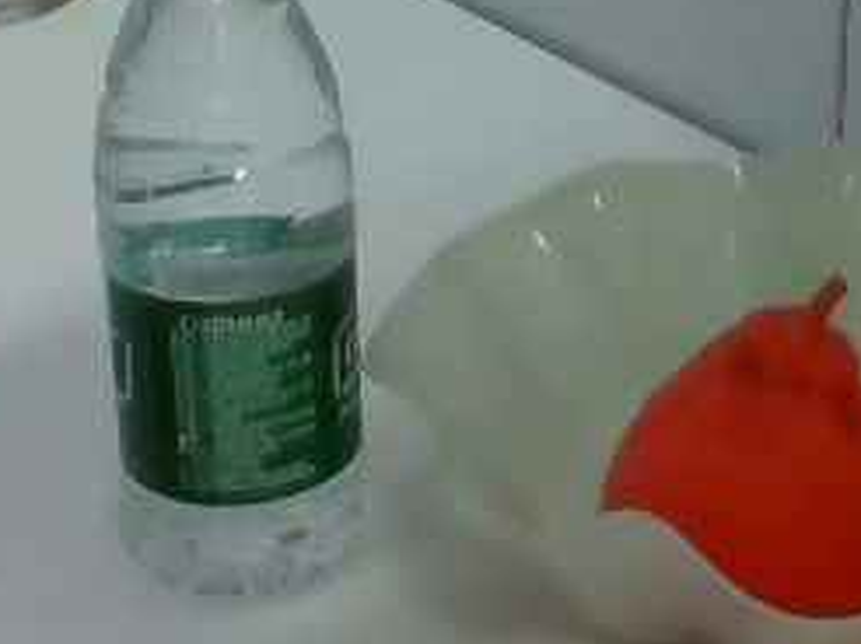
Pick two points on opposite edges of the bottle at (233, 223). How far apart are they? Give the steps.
True size: about 5.9 cm
Opposite edges: (100, 234), (355, 213)
Size in the image = sqrt((355 - 100)^2 + (234 - 213)^2) = 256 px
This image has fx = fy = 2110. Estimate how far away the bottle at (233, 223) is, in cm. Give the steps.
Distance = focal length * true size / size in the image = 2110 * 5.9 / 256 = 48.6 cm
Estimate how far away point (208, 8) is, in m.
0.472
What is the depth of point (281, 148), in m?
0.479
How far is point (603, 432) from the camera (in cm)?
55.9
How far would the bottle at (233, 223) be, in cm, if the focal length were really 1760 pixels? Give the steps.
Distance = focal length * true size / size in the image = 1760 * 5.9 / 256 = 40.6 cm
